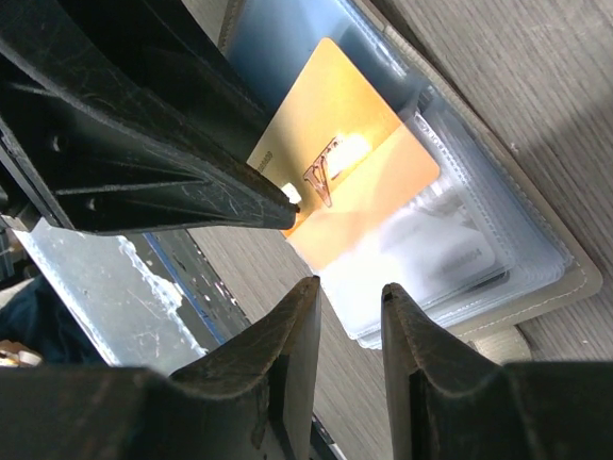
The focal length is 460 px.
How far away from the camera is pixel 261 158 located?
7.26 inches

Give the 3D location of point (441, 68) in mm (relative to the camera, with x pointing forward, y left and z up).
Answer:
(135, -41, 49)

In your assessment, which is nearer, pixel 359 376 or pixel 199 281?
pixel 359 376

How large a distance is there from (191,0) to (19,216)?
11.3 centimetres

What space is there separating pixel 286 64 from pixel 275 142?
28 millimetres

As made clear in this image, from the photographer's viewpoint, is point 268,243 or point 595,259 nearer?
point 595,259

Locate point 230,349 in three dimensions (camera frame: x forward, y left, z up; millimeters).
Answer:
(91, 14, -23)

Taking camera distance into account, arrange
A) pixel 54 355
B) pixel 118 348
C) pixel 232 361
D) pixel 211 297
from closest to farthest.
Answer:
1. pixel 232 361
2. pixel 211 297
3. pixel 118 348
4. pixel 54 355

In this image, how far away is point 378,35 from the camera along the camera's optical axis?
0.14 metres

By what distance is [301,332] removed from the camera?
10.5cm

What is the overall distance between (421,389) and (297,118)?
0.12 m

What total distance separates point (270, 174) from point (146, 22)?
0.07 metres

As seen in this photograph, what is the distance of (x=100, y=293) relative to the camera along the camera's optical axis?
57.3 cm

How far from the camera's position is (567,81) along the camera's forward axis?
4.39 inches

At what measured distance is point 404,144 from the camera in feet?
0.46

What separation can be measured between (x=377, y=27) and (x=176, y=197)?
9.1cm

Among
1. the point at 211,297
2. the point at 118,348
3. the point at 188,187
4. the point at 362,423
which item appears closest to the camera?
the point at 188,187

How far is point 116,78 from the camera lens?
0.14 metres

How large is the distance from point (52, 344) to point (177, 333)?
0.74 m

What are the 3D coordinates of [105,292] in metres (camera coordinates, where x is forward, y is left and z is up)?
(0.556, 0.229, -0.072)

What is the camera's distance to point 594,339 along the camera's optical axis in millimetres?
138

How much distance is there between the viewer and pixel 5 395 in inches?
1.41

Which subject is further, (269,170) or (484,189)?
(269,170)
